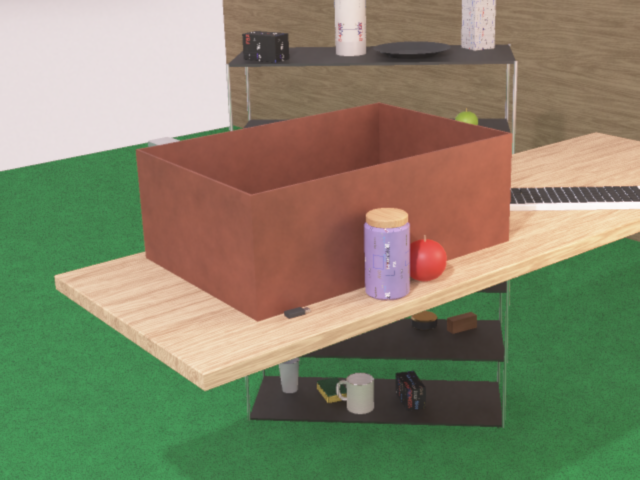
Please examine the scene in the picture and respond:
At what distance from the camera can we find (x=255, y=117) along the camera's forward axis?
6.836m

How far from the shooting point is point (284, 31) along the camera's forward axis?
20.858ft

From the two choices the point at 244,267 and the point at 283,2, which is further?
the point at 283,2

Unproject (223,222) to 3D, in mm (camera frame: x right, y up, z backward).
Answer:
(-163, 30, -1710)

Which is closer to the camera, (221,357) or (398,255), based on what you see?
(221,357)

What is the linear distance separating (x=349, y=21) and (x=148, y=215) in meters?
1.163

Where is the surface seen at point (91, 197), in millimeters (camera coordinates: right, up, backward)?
(-1249, 232, -5544)

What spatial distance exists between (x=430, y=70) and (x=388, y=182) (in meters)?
3.753

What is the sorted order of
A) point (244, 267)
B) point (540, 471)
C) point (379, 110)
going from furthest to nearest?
1. point (540, 471)
2. point (379, 110)
3. point (244, 267)

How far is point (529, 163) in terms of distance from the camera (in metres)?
2.557

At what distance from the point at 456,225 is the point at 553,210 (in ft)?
1.222

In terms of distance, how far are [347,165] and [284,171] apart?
0.170m

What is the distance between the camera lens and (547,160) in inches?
101.49

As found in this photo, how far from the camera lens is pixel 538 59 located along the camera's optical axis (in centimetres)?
483.7

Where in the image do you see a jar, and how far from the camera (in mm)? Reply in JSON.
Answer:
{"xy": [387, 254], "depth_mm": 1724}

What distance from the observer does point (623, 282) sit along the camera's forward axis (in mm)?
4176

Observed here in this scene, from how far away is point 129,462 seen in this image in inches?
117.83

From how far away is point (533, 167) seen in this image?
2521mm
